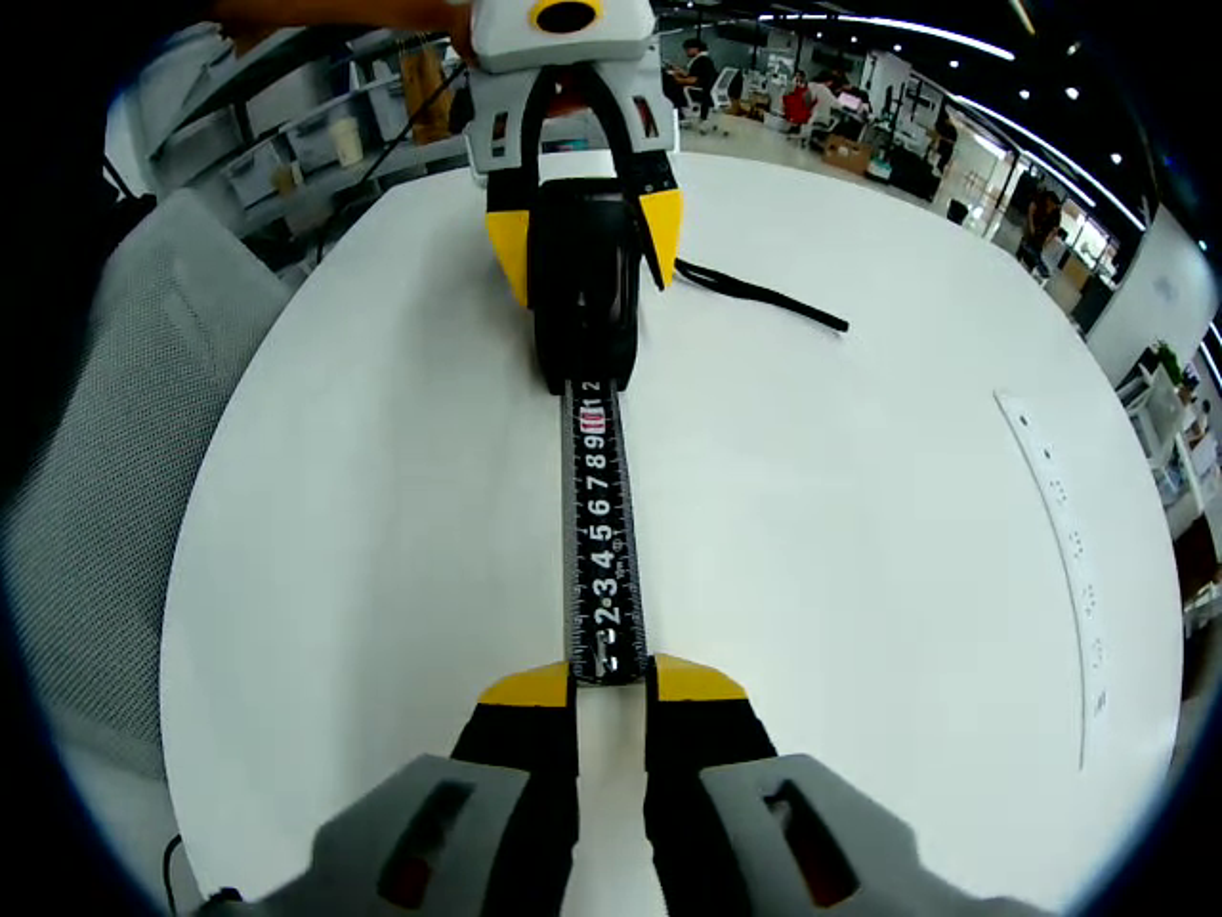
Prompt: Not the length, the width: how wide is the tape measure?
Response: 0.9 inches

